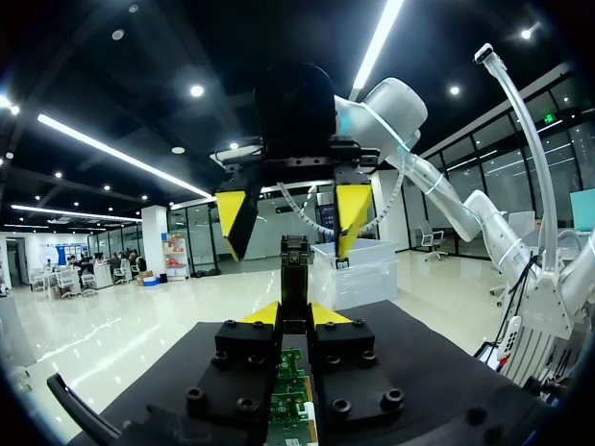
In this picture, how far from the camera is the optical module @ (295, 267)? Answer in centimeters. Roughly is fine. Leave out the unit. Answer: 10
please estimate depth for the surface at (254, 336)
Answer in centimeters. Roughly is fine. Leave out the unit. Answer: 7
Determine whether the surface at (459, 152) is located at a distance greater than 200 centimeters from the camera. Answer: Yes
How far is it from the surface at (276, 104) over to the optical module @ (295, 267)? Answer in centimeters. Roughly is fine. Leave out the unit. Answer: 14
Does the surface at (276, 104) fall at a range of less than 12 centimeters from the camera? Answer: No
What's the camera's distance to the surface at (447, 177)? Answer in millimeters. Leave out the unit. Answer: 3590
